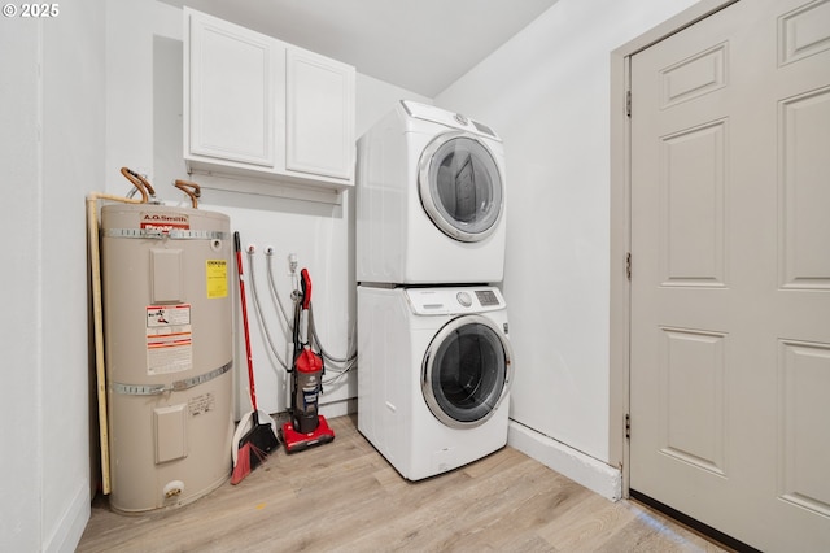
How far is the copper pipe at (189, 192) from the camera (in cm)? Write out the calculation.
Edge pixels: (174, 180), (197, 208)
Real size ≈ 19.9 cm
Apparent size = √((197 − 174)² + (208 − 180)²) = 36 px
Focal length ≈ 330 px
Depth = focal length × real size ÷ apparent size = 330 × 19.9 ÷ 36 = 182.4 cm
